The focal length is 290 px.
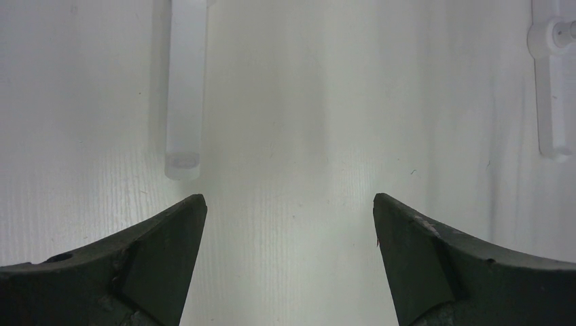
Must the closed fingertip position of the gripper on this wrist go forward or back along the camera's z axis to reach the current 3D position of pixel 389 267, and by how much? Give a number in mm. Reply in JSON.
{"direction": "back", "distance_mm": 24}

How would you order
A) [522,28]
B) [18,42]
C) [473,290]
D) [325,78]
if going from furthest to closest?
1. [522,28]
2. [325,78]
3. [18,42]
4. [473,290]

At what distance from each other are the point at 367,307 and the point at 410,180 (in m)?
0.163

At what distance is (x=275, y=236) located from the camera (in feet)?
1.003

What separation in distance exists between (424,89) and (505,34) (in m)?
0.179

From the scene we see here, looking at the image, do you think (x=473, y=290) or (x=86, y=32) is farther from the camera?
(x=86, y=32)

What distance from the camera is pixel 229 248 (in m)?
0.289

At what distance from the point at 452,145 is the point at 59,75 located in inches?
17.11

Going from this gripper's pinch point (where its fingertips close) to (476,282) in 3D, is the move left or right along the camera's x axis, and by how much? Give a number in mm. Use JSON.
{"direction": "right", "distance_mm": 44}

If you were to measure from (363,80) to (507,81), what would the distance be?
0.250 metres

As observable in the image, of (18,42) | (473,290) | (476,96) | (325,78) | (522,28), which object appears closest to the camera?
(473,290)

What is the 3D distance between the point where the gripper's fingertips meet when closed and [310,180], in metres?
0.170

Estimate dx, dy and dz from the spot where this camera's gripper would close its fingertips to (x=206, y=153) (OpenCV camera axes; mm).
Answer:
(-80, -28, 131)

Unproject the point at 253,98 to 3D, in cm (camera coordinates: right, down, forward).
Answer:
(-4.0, -6.5, 29.5)

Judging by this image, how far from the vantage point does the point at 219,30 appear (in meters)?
0.281

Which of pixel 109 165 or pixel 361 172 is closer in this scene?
pixel 109 165

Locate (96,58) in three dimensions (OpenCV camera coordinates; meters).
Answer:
(-0.166, -0.089, 0.246)

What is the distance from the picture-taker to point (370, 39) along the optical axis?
342 millimetres

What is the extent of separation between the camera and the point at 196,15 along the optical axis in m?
0.256

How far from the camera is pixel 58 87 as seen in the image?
0.777 ft

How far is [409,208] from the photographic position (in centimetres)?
11.7

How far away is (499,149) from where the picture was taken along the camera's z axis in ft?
1.390

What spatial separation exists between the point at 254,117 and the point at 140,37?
12.2 centimetres

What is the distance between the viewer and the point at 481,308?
0.065m

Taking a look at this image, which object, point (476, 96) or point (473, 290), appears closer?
point (473, 290)

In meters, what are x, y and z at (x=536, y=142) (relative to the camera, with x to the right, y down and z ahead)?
(0.381, -0.033, 0.453)

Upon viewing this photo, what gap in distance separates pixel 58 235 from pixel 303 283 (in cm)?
23.0
